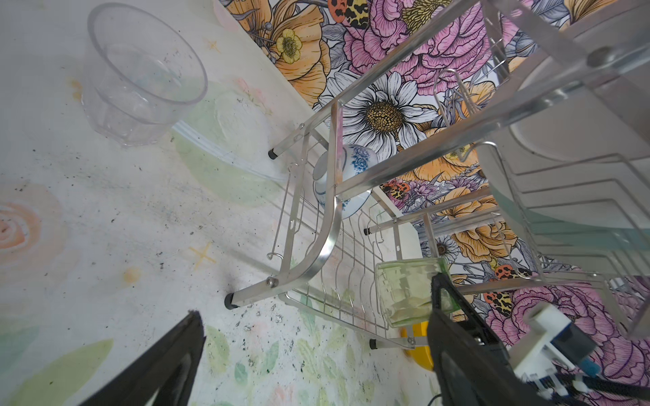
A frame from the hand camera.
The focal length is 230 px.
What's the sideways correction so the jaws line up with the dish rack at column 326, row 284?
right: 1.9 centimetres
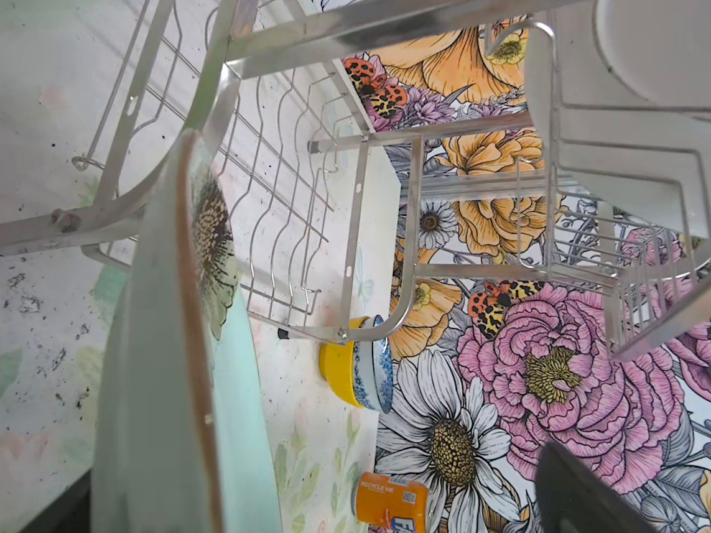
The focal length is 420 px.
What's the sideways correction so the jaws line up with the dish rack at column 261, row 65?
left: 2.9 centimetres
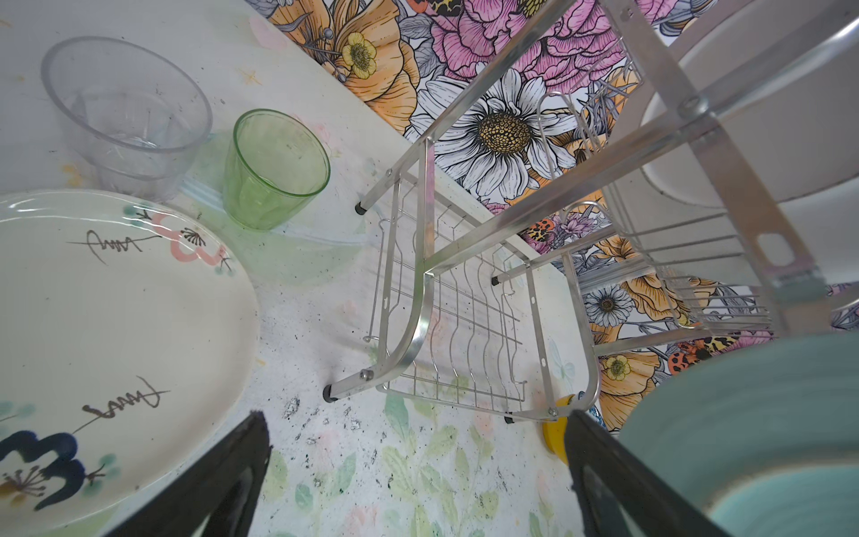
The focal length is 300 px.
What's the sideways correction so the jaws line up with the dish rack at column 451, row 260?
right: 2.6 centimetres
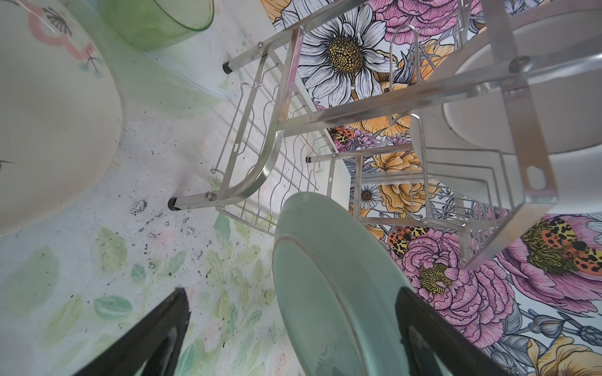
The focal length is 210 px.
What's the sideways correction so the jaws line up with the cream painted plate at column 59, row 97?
left: 20.6 centimetres
